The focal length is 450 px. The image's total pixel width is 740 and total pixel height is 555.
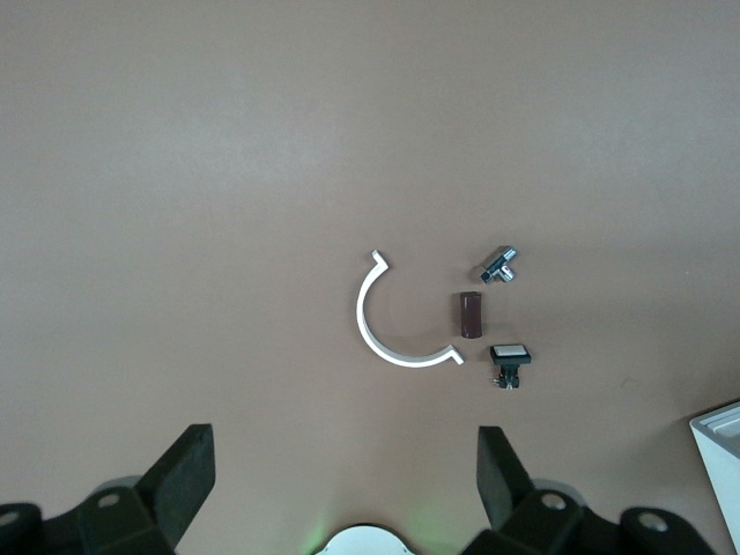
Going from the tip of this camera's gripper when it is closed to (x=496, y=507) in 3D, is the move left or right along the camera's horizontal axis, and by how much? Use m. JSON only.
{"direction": "right", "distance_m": 0.046}

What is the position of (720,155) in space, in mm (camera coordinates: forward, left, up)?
(583, -456, 167)

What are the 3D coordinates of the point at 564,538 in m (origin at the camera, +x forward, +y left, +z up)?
(0.093, -0.040, -0.054)

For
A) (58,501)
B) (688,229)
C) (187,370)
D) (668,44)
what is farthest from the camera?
(58,501)

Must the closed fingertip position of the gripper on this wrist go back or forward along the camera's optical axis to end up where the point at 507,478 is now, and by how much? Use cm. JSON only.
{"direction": "back", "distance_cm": 4.5}

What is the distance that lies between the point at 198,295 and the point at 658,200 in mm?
655

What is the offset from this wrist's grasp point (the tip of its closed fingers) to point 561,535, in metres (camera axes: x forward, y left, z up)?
(-0.071, -0.050, 0.009)

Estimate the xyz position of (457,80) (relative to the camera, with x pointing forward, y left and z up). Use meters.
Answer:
(0.579, -0.109, 0.262)

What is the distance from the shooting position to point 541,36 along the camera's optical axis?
56.4 cm

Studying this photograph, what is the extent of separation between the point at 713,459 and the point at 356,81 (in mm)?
710

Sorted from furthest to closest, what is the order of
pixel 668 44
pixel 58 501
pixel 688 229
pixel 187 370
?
pixel 58 501, pixel 187 370, pixel 688 229, pixel 668 44

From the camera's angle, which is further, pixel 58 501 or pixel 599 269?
pixel 58 501

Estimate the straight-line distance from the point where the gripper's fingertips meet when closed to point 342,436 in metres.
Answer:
0.554

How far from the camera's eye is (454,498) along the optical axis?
0.701m

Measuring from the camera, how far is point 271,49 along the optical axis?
582 millimetres

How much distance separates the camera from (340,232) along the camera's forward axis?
0.626 meters

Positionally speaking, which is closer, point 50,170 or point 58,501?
point 50,170

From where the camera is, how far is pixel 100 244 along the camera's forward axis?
25.38 inches

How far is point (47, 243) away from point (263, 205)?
326 millimetres

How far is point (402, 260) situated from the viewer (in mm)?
630

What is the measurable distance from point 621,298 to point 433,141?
0.343 m

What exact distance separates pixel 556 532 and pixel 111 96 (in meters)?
0.712

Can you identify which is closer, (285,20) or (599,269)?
(285,20)

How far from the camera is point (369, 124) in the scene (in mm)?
595

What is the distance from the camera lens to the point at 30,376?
0.691m

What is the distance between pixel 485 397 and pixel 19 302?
28.05 inches

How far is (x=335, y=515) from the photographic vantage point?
0.717 meters
